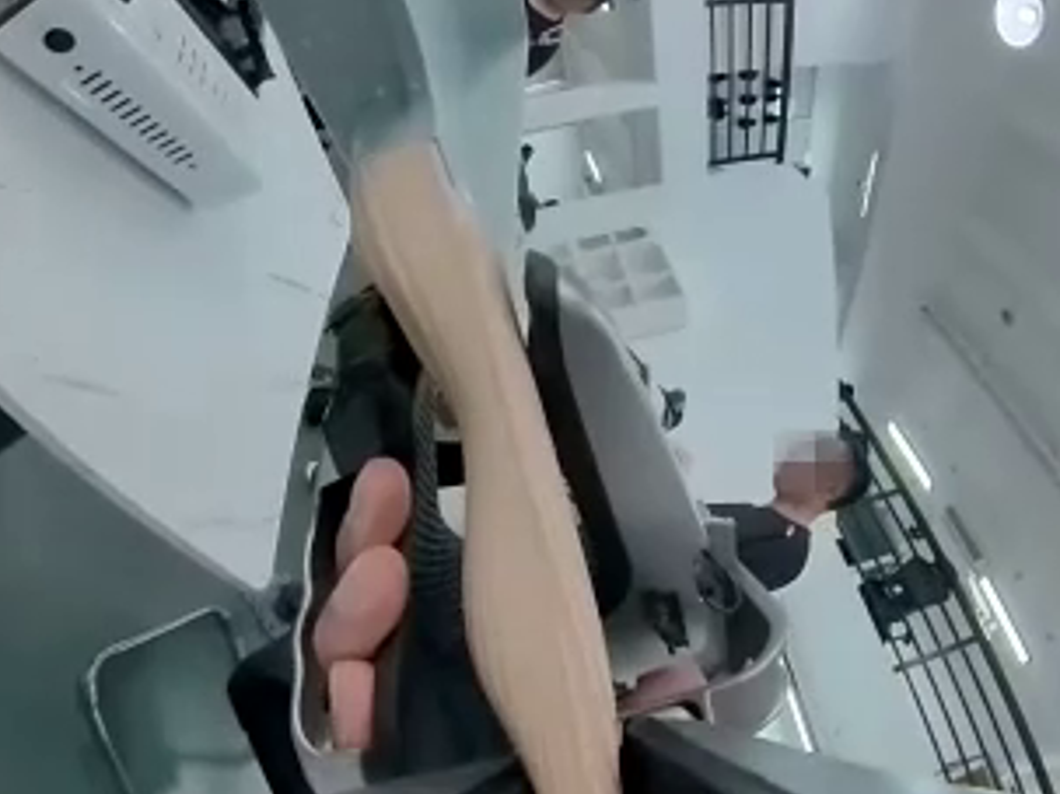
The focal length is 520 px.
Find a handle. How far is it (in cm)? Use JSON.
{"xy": [495, 519], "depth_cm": 9.5}
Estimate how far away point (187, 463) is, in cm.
36.5
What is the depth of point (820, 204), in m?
4.067
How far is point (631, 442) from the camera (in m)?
0.112
